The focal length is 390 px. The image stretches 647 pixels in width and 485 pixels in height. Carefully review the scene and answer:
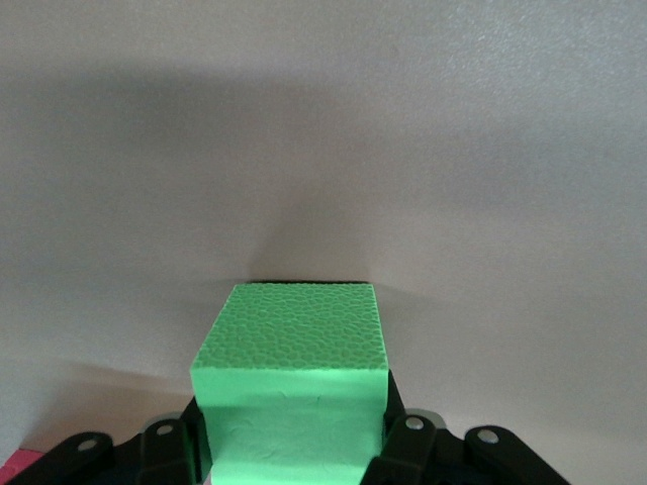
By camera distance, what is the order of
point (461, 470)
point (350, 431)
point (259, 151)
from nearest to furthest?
point (461, 470) < point (350, 431) < point (259, 151)

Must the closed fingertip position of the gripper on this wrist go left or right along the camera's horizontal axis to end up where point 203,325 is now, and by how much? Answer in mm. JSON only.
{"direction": "left", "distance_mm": 47}

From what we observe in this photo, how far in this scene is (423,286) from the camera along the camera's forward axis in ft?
0.561

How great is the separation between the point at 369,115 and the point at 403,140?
16 mm

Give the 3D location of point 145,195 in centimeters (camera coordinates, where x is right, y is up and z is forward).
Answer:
(-7.5, 2.0, 16.2)

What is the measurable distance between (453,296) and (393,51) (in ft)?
0.337

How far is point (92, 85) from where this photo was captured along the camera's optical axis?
5.75 inches

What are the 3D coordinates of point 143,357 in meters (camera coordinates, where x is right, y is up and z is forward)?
(-0.091, -0.057, 0.194)

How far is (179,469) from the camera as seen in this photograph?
90 mm

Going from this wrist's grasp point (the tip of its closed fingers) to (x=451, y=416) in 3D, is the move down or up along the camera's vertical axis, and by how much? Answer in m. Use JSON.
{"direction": "down", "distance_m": 0.029}

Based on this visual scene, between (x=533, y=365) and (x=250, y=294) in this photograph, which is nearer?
(x=250, y=294)

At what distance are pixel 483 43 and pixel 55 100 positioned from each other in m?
0.160

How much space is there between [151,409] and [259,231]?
122mm

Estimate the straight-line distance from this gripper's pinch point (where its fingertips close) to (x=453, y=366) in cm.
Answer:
7.5

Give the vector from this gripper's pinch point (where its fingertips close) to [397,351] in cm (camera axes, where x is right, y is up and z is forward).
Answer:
(4.5, 0.9, 2.1)

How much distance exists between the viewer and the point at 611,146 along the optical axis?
14.4 centimetres

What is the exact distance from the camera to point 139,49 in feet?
0.460

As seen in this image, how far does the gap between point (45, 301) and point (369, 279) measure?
0.504ft

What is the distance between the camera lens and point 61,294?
0.599ft

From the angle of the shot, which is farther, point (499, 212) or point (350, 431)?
point (499, 212)

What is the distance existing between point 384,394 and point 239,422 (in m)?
0.046

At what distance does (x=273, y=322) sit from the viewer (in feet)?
0.451

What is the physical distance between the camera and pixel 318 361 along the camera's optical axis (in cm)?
11.7

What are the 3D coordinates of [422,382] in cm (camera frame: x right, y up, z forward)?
(4.7, -6.8, 19.1)

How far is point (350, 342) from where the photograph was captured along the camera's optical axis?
0.412 feet

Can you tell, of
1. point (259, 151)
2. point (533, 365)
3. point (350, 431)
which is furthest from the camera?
point (533, 365)
